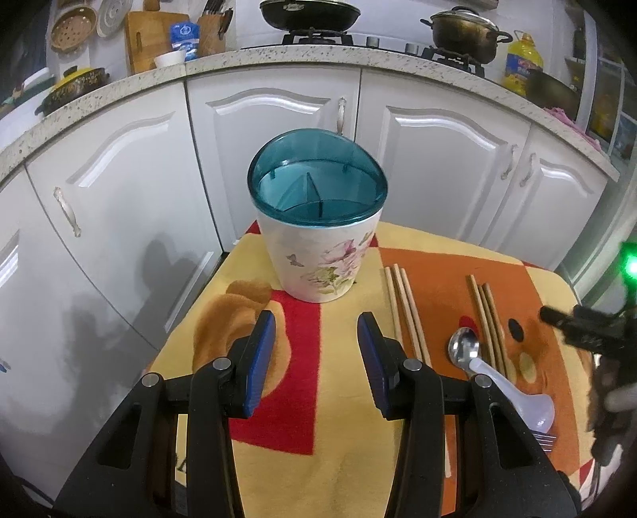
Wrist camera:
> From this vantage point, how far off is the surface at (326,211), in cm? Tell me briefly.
Along the camera's viewing axis, the surface at (326,211) is 20.5 cm out.
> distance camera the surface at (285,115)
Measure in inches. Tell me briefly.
In this image, the depth of the surface at (285,115) is roughly 19.9 in.
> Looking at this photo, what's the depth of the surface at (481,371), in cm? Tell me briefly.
The distance from the camera to the surface at (481,371) is 18.2 cm.
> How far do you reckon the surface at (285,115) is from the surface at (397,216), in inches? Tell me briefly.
The estimated distance from the surface at (397,216) to the surface at (285,115) is 15.7 in.
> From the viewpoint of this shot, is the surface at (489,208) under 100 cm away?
yep
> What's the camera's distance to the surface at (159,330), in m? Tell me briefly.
The distance between the lens and the surface at (159,330) is 0.580 m.
